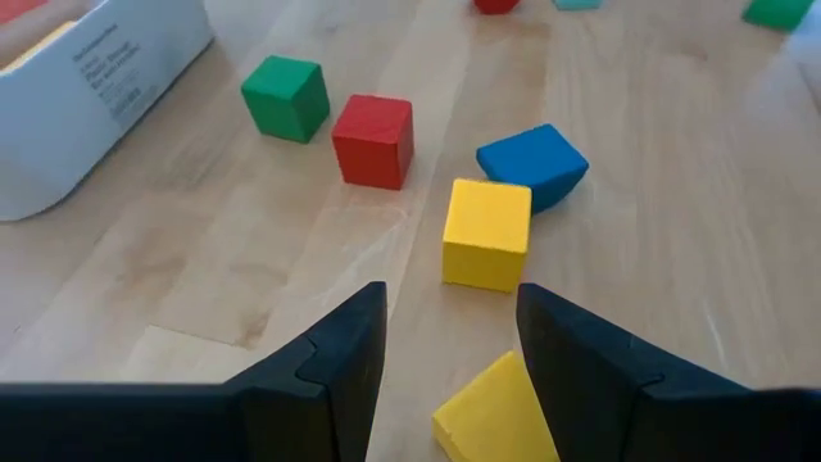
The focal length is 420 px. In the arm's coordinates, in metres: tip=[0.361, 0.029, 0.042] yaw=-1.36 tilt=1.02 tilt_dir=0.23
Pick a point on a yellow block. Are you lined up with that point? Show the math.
Yellow block: pixel (499, 411)
Where the gripper would land if lowered straight down: (445, 374)
Offset right in the image ≈ 0.013 m
Offset up in the image ≈ -0.020 m
Image right, in the arm's axes = (cos(yaw), sin(yaw)) = (cos(-1.36), sin(-1.36)) = (0.209, -0.978)
Image up, in the arm's axes = (-sin(yaw), cos(yaw)) = (0.978, 0.209)
Move = offset right * image right + offset up * image up = 0.013 * (0.209, -0.978) + (-0.020) * (0.978, 0.209) = (-0.017, -0.017) m
New position = tip + move = (0.361, 0.029) + (-0.017, -0.017) = (0.344, 0.012) m
Distance to move = sqrt((-0.017)^2 + (-0.017)^2) = 0.024 m
Lined up (within 0.02 m)? 0.024 >= 0.02, so no
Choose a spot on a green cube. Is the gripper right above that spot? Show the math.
Green cube: pixel (287, 95)
Where the gripper would land if lowered straight down: (445, 374)
Offset right in the image ≈ -0.070 m
Offset up in the image ≈ 0.120 m
Image right, in the arm's axes = (cos(yaw), sin(yaw)) = (cos(-1.36), sin(-1.36)) = (0.209, -0.978)
Image up, in the arm's axes = (-sin(yaw), cos(yaw)) = (0.978, 0.209)
Move = offset right * image right + offset up * image up = -0.070 * (0.209, -0.978) + 0.120 * (0.978, 0.209) = (0.103, 0.094) m
New position = tip + move = (0.361, 0.029) + (0.103, 0.094) = (0.464, 0.123) m
Distance to move = sqrt(0.103^2 + 0.094^2) = 0.139 m
Lined up (within 0.02 m)? 0.139 >= 0.02, so no
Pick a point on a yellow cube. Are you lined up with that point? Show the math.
Yellow cube: pixel (488, 234)
Where the gripper would land if lowered straight down: (445, 374)
Offset right in the image ≈ 0.016 m
Offset up in the image ≈ 0.038 m
Image right, in the arm's axes = (cos(yaw), sin(yaw)) = (cos(-1.36), sin(-1.36)) = (0.209, -0.978)
Image up, in the arm's axes = (-sin(yaw), cos(yaw)) = (0.978, 0.209)
Move = offset right * image right + offset up * image up = 0.016 * (0.209, -0.978) + 0.038 * (0.978, 0.209) = (0.041, -0.008) m
New position = tip + move = (0.361, 0.029) + (0.041, -0.008) = (0.402, 0.021) m
Distance to move = sqrt(0.041^2 + (-0.008)^2) = 0.042 m
Lined up (within 0.02 m)? 0.042 >= 0.02, so no
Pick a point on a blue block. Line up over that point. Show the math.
Blue block: pixel (533, 162)
Where the gripper would land if lowered straight down: (445, 374)
Offset right in the image ≈ 0.040 m
Offset up in the image ≈ 0.080 m
Image right, in the arm's axes = (cos(yaw), sin(yaw)) = (cos(-1.36), sin(-1.36)) = (0.209, -0.978)
Image up, in the arm's axes = (-sin(yaw), cos(yaw)) = (0.978, 0.209)
Move = offset right * image right + offset up * image up = 0.040 * (0.209, -0.978) + 0.080 * (0.978, 0.209) = (0.087, -0.022) m
New position = tip + move = (0.361, 0.029) + (0.087, -0.022) = (0.448, 0.007) m
Distance to move = sqrt(0.087^2 + (-0.022)^2) = 0.090 m
Lined up already (within 0.02 m)? 0.090 >= 0.02, so no
